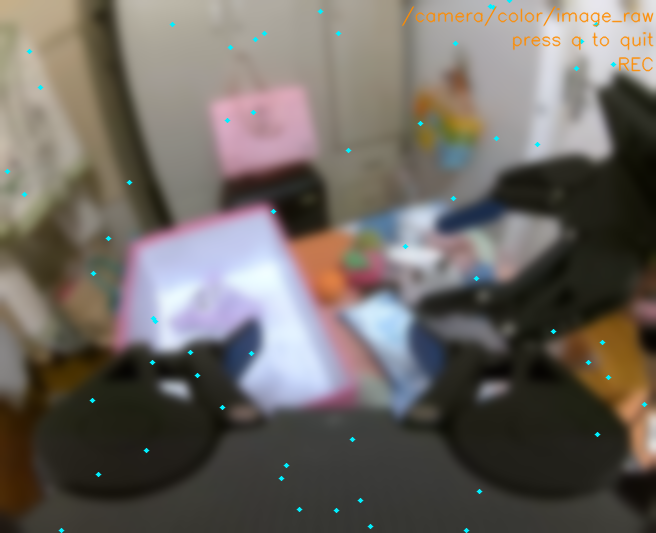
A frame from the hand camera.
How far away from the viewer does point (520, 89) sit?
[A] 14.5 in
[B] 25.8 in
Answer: [B]
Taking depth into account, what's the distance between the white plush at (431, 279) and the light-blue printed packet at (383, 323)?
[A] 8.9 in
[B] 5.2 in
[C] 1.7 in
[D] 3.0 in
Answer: [D]
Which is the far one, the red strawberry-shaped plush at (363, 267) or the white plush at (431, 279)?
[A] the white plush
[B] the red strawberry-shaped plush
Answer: [B]
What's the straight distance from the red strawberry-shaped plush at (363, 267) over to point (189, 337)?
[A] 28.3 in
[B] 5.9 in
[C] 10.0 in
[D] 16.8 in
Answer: [C]
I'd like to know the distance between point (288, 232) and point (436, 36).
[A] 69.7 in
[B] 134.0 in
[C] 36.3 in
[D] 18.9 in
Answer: [C]
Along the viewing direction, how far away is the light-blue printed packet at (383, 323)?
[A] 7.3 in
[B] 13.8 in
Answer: [B]
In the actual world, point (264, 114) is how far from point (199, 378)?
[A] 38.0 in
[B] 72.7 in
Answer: [A]
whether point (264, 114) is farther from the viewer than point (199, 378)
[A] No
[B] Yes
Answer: [B]
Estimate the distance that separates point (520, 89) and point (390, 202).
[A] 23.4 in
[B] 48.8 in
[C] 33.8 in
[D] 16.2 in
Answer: [C]
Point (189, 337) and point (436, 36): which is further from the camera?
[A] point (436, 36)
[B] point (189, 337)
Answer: [A]
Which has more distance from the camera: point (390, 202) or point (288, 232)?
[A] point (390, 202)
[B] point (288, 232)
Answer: [A]
